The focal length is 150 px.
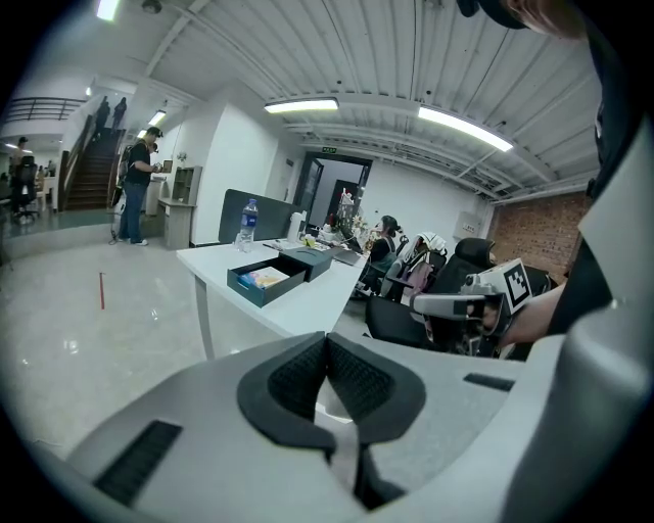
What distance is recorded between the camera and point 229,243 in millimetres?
670

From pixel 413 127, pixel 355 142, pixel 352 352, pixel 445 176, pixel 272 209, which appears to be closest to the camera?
pixel 352 352

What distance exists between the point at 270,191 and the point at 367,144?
2.61 m

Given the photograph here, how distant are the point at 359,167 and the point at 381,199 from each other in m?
1.13

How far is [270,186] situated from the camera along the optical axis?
3255mm

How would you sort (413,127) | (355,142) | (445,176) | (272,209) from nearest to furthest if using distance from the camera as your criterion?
(272,209) < (413,127) < (445,176) < (355,142)

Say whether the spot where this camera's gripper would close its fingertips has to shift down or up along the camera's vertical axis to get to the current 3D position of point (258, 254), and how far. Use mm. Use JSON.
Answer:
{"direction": "up", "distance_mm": 76}

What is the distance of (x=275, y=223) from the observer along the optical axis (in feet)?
3.00

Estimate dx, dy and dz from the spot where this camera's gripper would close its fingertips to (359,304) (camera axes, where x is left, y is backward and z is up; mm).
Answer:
(-413, -1807, -530)

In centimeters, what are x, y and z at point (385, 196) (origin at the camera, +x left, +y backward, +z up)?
(-145.4, -348.6, 155.9)

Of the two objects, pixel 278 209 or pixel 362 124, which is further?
pixel 362 124

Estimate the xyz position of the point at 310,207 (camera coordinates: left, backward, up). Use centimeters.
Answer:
(48.9, -443.7, 155.6)

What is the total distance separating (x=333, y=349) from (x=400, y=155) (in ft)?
13.51

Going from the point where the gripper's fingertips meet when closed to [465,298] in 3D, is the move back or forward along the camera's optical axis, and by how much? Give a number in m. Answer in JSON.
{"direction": "forward", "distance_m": 0.047}

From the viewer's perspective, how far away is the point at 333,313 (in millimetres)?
406

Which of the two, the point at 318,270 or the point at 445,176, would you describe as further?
the point at 445,176

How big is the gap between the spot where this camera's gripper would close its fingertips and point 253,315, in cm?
28.5

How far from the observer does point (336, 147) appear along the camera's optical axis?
3.16 m

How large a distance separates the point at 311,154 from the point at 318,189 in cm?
107.2

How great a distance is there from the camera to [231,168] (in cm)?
214.3

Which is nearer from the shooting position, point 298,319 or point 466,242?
point 298,319

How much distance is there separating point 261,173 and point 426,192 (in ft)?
12.43

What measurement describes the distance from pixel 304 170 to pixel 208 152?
283.9 cm

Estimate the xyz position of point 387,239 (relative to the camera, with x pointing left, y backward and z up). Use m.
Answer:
(-0.668, -1.603, 0.223)

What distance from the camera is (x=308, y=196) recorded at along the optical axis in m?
4.34

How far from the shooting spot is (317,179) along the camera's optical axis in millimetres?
4227

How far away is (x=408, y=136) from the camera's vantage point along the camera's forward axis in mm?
2111
